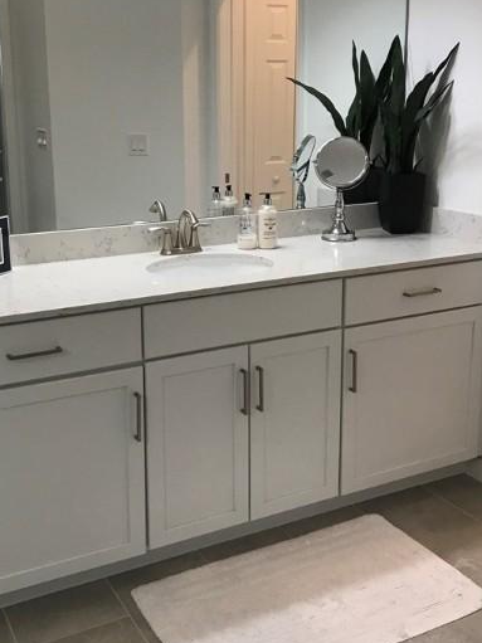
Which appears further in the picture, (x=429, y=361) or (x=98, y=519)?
(x=429, y=361)

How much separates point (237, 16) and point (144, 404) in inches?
52.7

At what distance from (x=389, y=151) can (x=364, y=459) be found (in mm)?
1078

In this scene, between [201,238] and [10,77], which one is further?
[201,238]

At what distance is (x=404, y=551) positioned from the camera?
2413 millimetres

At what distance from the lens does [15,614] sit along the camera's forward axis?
212cm

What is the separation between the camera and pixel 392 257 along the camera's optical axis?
2.49 m

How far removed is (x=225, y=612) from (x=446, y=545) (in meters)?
0.73

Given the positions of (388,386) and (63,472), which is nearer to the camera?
(63,472)

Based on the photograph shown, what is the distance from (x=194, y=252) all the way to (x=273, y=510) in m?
0.83

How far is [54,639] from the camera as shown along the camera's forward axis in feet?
6.69

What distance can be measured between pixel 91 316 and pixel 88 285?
19cm

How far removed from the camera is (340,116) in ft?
9.24

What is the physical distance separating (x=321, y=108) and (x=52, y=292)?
4.18ft

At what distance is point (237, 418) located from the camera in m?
2.27

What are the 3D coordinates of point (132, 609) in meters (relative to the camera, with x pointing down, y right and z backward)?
(0.76, -0.29, -2.15)

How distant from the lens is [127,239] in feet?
8.28

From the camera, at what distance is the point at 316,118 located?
2813mm

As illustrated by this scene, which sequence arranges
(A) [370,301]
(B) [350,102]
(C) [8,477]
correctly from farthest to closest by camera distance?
(B) [350,102]
(A) [370,301]
(C) [8,477]

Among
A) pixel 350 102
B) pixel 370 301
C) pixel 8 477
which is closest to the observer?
pixel 8 477

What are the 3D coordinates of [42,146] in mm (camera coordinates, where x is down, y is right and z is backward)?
(-523, -595, -2340)

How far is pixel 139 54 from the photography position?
7.96 feet

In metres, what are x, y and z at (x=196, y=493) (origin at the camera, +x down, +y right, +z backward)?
(0.48, -0.12, -2.25)
